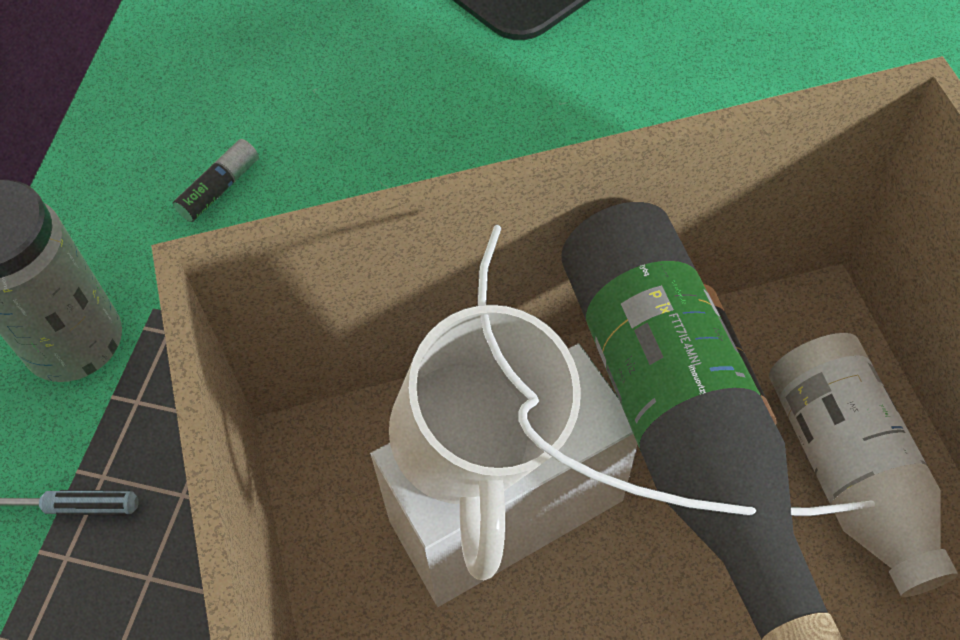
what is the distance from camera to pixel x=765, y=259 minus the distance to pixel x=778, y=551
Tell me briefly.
Around 20.6cm deeper.
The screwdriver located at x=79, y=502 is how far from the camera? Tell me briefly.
Estimated at 58.7cm.
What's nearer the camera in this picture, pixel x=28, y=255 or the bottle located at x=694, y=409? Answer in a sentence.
Pretty sure it's the bottle located at x=694, y=409.
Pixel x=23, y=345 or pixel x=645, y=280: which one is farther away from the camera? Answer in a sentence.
Pixel x=23, y=345 is farther.
